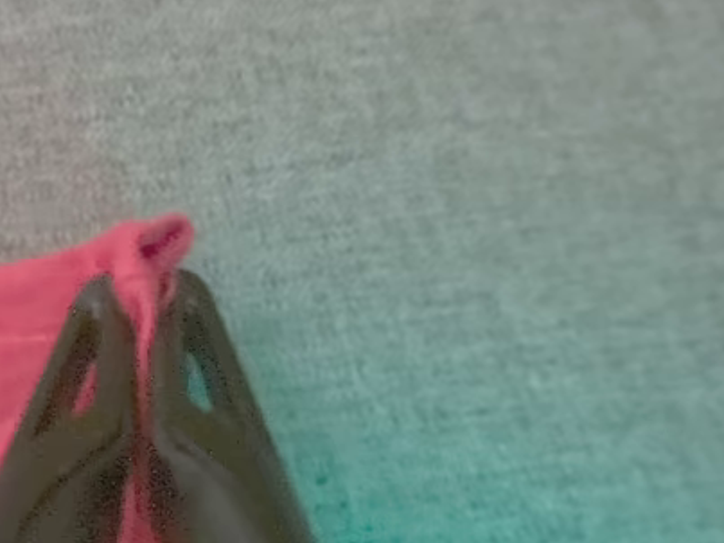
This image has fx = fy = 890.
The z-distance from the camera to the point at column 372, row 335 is 11.0 centimeters.
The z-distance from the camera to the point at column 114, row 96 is 11.4 centimeters.
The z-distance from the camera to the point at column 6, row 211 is 10.6 centimeters.
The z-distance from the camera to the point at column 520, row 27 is 12.9 centimeters.
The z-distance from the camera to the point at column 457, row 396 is 11.0 centimeters.
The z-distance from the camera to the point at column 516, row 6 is 13.0 centimeters.
